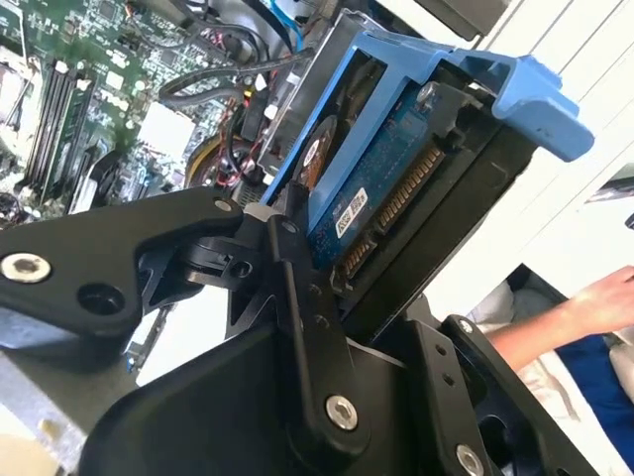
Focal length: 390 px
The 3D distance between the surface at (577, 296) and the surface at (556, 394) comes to 17.0 cm.
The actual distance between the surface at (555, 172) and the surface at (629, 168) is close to 13.8 cm.
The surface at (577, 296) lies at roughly 67.4 cm from the camera.
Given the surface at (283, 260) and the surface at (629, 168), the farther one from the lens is the surface at (629, 168).
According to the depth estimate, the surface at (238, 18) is 35.2 cm from the camera.
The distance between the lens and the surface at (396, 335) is 10.8 cm.
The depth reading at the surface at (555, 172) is 43.5 cm.
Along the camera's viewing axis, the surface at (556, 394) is 64.1 cm out.
